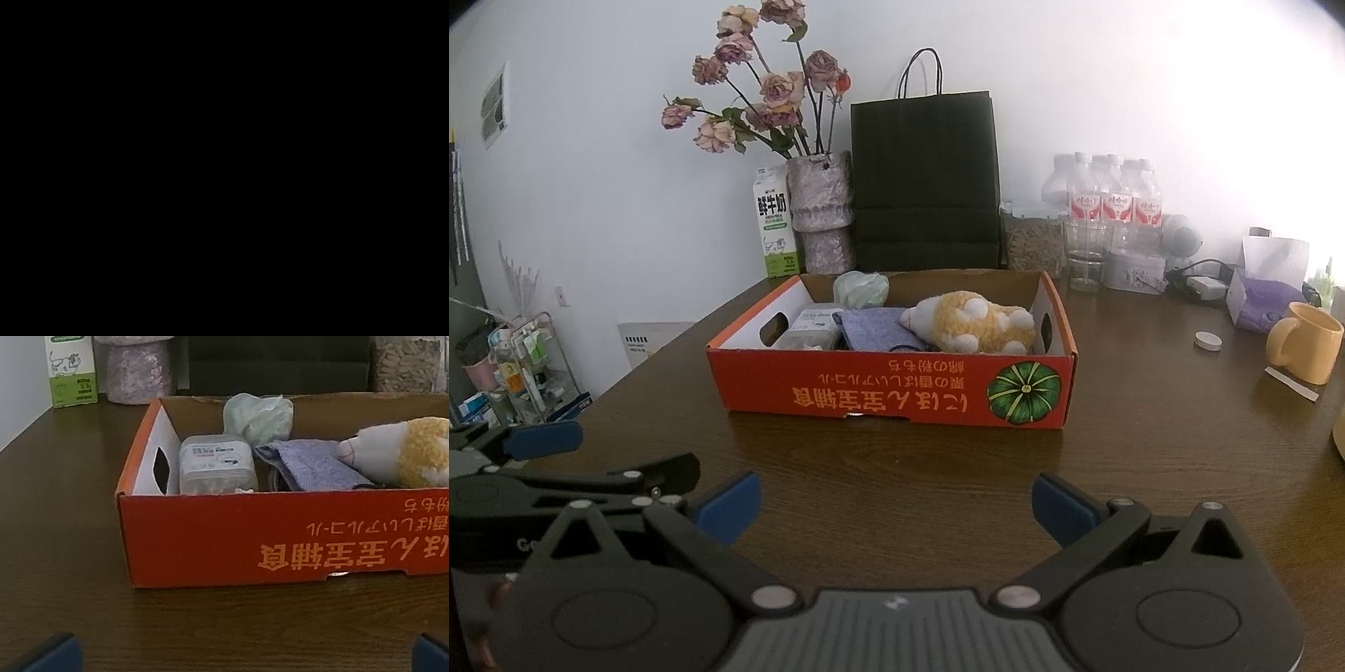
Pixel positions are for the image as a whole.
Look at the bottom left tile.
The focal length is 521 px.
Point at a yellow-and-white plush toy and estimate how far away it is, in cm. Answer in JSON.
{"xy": [426, 454], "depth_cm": 37.6}
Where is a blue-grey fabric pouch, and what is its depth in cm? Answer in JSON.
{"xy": [312, 464], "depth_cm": 41.4}
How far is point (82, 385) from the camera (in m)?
0.755
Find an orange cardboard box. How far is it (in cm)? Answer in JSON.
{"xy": [343, 540], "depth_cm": 33.6}
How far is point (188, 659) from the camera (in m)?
0.295
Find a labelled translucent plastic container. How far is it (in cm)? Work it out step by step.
Pixel: (218, 464)
Edges: (180, 466), (253, 462)
Span in the image = sqrt((253 - 180)^2 + (466 - 462)^2) = 73 px
Real span: about 6.1 cm
Depth = focal length * real span / span in the image = 521 * 6.1 / 73 = 43.5 cm
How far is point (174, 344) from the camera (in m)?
0.756
